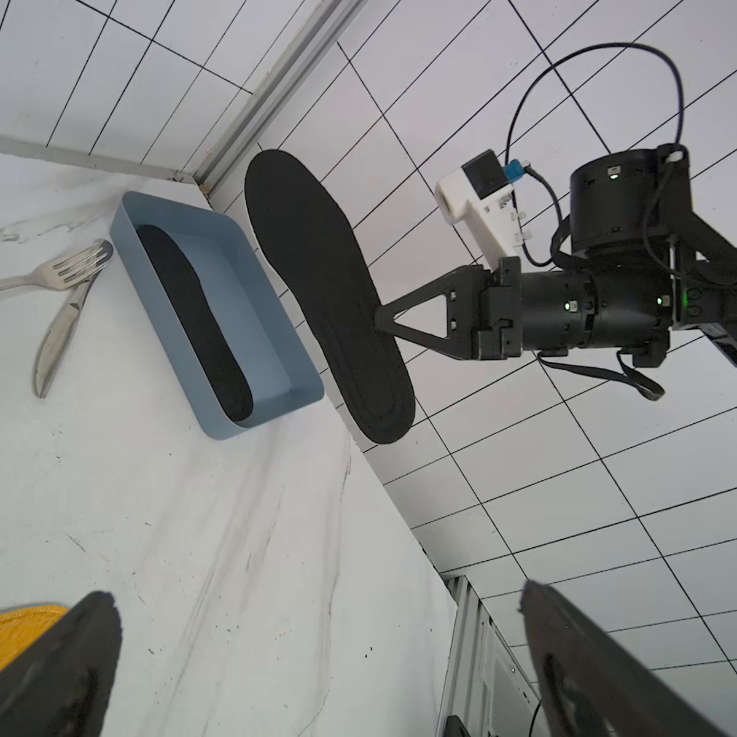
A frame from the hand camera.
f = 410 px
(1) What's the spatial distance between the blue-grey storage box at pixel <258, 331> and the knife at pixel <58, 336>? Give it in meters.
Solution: Around 0.252 meters, point to point.
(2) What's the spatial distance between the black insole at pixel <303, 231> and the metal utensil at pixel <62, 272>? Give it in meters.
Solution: Around 0.229 meters, point to point.
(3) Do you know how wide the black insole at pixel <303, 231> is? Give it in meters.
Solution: Looks like 0.058 meters.
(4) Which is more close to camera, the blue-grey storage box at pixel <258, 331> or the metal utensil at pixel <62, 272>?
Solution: The metal utensil is closer to the camera.
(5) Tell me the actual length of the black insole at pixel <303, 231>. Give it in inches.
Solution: Looks like 8.6 inches.
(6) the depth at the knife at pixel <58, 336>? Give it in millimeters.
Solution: That's 342 millimeters.
